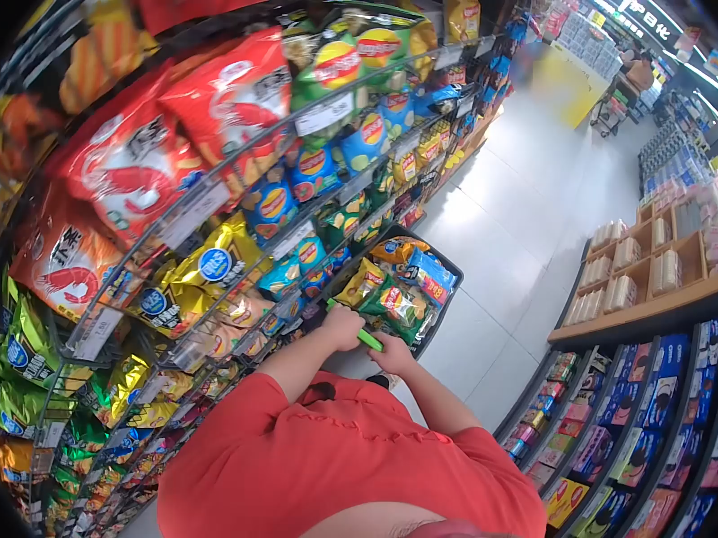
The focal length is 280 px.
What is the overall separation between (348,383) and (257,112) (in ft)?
1.593

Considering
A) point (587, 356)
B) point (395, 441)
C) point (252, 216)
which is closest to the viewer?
point (395, 441)

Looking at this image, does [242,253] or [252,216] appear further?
[252,216]

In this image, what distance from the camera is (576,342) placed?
4.003 ft

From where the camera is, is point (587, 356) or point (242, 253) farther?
point (587, 356)

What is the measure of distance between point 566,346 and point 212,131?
73.30 inches

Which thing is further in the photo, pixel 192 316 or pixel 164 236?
pixel 192 316

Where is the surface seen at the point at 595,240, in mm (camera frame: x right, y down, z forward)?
(1864, -239, 1577)

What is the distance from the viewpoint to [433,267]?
3.149ft

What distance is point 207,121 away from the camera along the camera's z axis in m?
0.209

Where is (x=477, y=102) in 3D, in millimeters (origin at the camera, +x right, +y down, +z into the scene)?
(436, -622, 820)

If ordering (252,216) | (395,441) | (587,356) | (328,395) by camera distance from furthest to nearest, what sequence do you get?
(587,356), (252,216), (328,395), (395,441)

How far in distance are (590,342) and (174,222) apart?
70.80 inches

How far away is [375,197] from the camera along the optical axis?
87.5 cm

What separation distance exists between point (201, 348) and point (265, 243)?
0.284m

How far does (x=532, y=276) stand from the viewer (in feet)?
5.390

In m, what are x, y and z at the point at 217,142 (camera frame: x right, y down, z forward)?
(-0.147, -0.131, 0.237)

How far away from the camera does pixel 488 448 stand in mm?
332

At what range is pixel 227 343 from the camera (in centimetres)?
63.2

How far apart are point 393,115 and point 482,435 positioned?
752mm

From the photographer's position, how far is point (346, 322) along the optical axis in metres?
0.616

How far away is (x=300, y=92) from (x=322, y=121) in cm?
6.0

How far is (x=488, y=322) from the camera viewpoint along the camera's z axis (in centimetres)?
150.2
